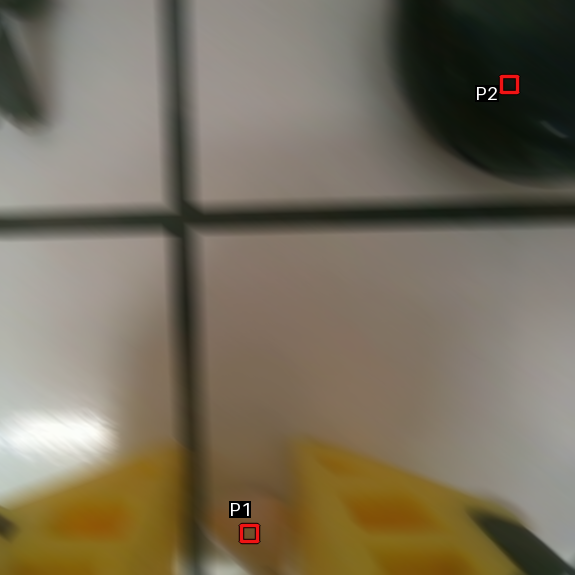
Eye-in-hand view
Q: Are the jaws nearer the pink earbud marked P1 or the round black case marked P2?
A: Between the pink earbud marked P1 and the round black case marked P2, the closer to the fingers is the pink earbud.
